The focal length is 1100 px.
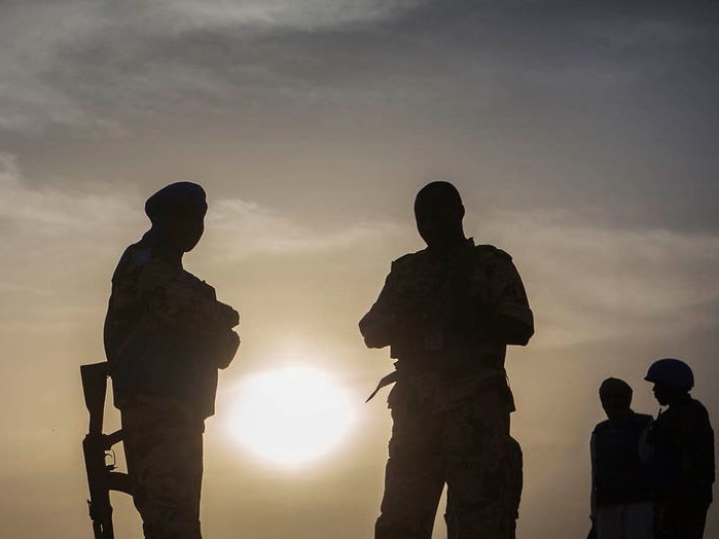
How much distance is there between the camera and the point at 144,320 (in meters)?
7.93

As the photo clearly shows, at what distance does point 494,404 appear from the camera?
25.0ft

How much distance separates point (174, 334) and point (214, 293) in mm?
444

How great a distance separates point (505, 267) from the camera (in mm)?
7780

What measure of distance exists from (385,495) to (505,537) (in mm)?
879

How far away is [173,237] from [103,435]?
5.43 ft

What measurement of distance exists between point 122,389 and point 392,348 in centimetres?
195

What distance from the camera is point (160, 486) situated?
7.62 m

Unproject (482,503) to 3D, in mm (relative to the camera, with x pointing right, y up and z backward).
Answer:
(838, -1589, -7474)

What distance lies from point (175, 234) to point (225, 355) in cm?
97

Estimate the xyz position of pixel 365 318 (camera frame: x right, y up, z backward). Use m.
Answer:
(0.05, -0.36, -8.09)

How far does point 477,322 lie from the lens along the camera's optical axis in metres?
7.70

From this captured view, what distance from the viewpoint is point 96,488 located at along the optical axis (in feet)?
27.5

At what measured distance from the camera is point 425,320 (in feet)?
25.5

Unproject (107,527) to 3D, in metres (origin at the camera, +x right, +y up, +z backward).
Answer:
(-1.95, -1.99, -8.49)

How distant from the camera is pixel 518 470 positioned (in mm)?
7715

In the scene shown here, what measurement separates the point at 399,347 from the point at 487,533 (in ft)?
4.70

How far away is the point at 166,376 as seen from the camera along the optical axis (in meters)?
7.76
